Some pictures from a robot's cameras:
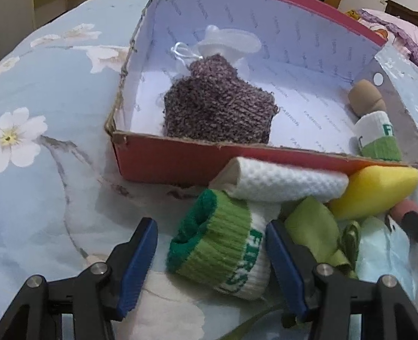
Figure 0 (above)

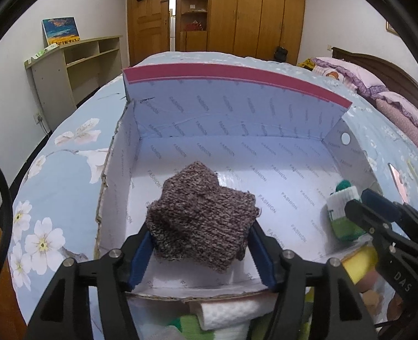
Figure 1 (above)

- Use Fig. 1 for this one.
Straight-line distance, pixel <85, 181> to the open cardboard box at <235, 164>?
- 16.2 cm
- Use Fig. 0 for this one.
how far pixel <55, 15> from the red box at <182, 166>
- 217.2 cm
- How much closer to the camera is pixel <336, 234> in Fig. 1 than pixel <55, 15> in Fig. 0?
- 117.5 cm
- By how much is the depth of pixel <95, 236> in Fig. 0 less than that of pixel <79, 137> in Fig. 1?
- 7.9 cm
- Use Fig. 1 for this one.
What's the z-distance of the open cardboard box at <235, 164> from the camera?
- 17.8 cm
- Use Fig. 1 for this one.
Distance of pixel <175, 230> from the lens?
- 9.4 cm
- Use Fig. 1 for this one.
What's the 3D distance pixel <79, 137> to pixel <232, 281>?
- 26.1 cm
